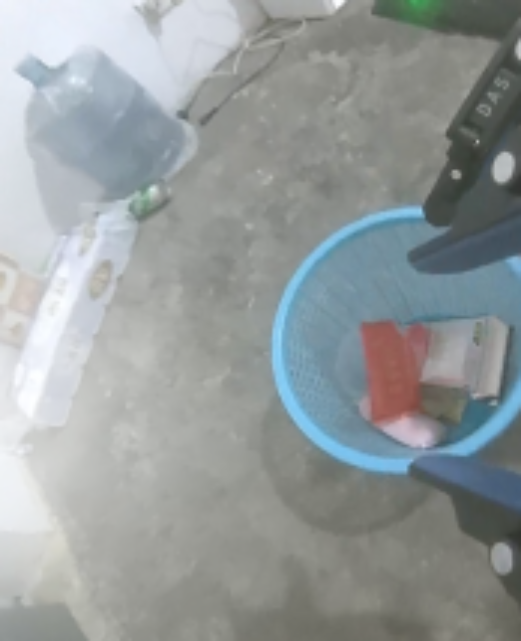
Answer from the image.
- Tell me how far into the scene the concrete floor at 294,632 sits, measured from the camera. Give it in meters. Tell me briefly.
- Its depth is about 0.478 metres.
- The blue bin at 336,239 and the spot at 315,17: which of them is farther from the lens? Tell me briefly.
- It would be the spot at 315,17.
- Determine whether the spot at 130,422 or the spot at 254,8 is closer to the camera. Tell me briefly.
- The spot at 130,422 is closest.
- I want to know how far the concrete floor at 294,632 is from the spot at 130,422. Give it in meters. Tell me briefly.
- 0.473 metres or so.
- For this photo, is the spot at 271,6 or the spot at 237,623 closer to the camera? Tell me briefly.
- It looks like the spot at 237,623 is nearer.
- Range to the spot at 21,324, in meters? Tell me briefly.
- That's 0.942 metres.
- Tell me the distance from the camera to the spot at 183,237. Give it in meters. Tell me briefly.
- Close to 0.883 metres.
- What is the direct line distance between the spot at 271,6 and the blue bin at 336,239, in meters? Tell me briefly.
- 1.104 metres or so.
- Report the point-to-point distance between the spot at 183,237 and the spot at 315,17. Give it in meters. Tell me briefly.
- roughly 0.785 metres
